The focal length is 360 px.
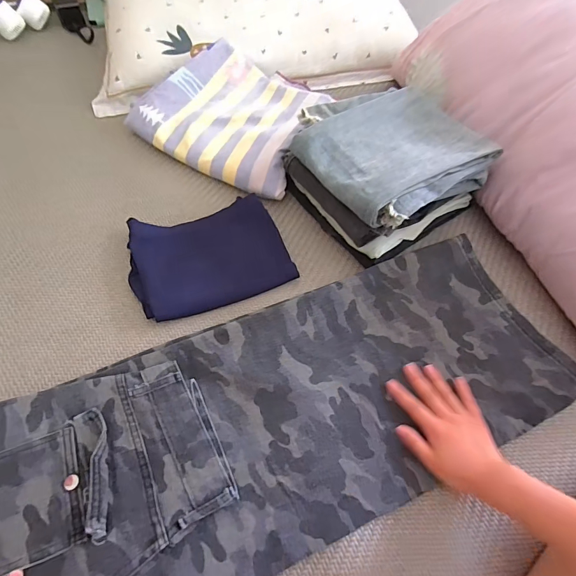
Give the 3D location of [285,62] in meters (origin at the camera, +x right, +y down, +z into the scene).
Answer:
(-0.006, -0.486, 0.769)

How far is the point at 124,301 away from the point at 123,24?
0.62m

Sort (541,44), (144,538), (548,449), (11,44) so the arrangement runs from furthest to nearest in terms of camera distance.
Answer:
(11,44) > (541,44) > (548,449) > (144,538)

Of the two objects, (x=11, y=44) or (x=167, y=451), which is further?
(x=11, y=44)

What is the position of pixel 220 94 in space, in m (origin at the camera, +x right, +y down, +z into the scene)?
(-0.132, -0.381, 0.702)

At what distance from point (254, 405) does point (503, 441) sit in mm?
320

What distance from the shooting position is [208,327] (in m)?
0.52

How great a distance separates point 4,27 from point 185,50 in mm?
435

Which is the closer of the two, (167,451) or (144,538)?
(144,538)

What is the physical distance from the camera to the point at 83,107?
73.9 cm

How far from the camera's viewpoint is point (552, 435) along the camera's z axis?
471 millimetres

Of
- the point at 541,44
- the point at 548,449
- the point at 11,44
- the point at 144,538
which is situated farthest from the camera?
the point at 11,44

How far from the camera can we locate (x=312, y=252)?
60.2 centimetres

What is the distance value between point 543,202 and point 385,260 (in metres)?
0.24

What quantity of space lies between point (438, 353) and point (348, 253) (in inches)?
8.33

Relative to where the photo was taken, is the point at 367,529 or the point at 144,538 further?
the point at 367,529

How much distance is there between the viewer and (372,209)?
483mm

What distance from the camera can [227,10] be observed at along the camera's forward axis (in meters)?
0.79

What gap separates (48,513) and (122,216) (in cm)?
43.1

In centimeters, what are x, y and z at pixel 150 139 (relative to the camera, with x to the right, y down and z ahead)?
(-25.8, -27.9, 67.0)

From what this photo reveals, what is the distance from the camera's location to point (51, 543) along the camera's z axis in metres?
0.36

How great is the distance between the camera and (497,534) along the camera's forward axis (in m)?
0.42

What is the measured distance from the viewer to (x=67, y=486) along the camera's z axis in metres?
0.39
